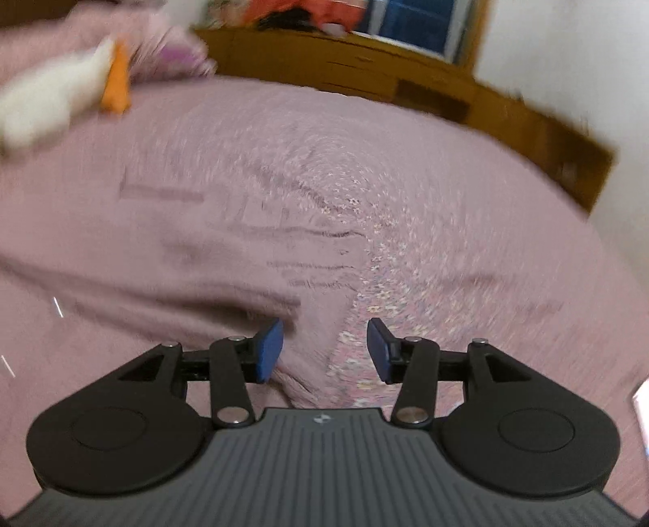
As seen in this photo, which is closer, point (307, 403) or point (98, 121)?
point (307, 403)

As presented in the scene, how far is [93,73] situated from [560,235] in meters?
1.22

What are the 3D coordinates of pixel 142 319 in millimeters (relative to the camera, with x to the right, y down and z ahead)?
(-130, 47, 186)

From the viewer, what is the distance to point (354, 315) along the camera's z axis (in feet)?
0.80

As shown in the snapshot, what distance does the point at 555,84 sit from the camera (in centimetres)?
188.0

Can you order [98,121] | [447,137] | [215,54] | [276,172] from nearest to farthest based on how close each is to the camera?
[276,172], [98,121], [447,137], [215,54]

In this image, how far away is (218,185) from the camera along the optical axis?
1.208 ft

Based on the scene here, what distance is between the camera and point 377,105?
50.13 inches

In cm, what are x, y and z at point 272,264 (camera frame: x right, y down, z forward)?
(-4.2, 0.9, 24.8)

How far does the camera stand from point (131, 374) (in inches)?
2.67

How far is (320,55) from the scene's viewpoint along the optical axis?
1895mm

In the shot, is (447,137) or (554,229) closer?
(554,229)

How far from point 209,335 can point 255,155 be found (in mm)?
367

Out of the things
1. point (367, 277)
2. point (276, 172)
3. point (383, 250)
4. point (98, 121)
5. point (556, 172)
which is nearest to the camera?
point (367, 277)

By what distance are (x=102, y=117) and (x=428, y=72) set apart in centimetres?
212.5

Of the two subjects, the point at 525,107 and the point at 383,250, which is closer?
the point at 383,250

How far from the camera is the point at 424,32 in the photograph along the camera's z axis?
2124 millimetres

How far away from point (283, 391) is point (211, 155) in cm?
41.5

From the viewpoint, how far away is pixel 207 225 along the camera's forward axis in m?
0.30

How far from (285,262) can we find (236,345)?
16.5 centimetres

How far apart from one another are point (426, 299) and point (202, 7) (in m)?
2.95

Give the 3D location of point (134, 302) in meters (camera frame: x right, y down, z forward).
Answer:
(-0.141, 0.036, 0.193)

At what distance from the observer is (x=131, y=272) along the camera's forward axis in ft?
0.69
